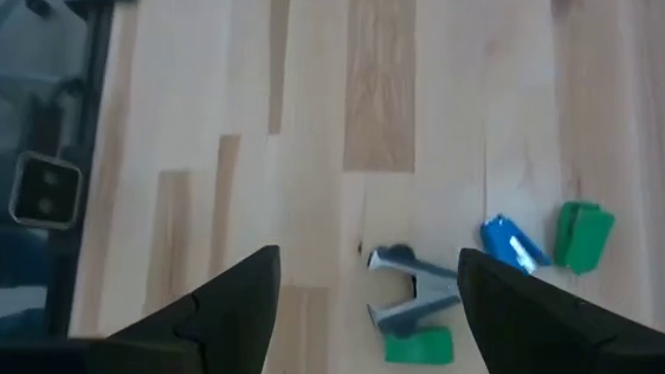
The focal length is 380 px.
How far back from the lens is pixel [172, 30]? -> Looks like 29.5 centimeters.
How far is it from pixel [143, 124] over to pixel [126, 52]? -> Just about 6.3 centimeters.
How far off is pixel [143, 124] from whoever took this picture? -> Somewhere near 28.2 centimeters.
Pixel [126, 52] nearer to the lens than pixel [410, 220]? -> no
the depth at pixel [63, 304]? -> I'd say 26.4 centimeters.
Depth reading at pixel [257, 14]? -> About 28.6 centimeters.
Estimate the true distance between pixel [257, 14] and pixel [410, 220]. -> Roughly 18.7 centimeters.
